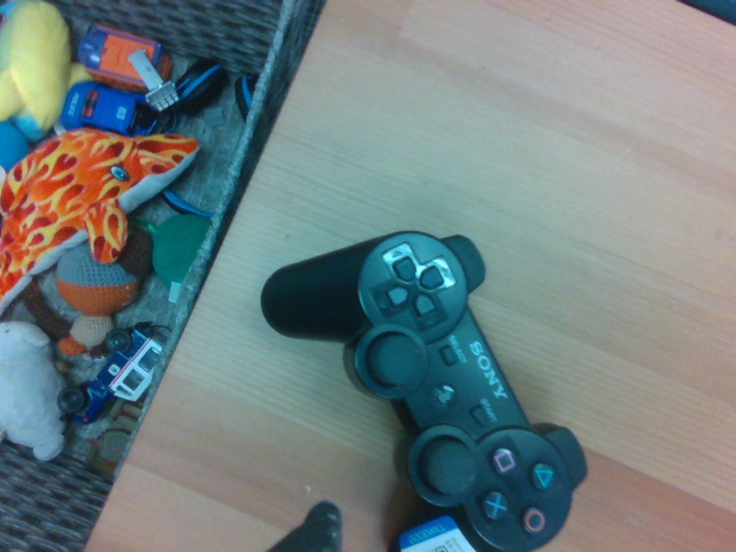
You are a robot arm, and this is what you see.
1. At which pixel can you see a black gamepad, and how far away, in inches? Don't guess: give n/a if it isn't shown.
[426, 381], 11 inches
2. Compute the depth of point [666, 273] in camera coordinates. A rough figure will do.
13 inches
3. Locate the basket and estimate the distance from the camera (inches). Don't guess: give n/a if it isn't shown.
[251, 138], 17 inches
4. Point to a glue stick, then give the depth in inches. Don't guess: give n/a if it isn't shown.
n/a
